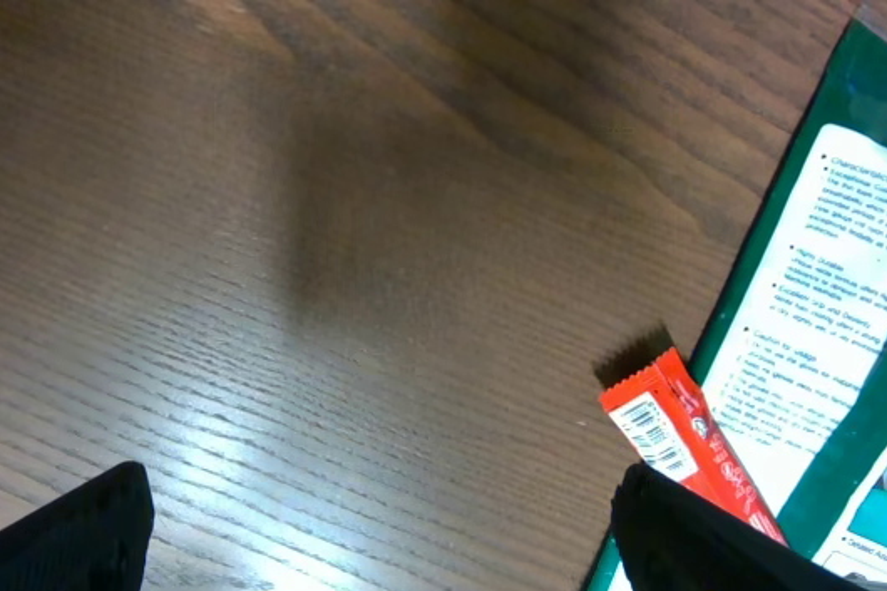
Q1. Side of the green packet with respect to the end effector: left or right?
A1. right

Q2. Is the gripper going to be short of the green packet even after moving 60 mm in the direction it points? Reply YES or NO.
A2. YES

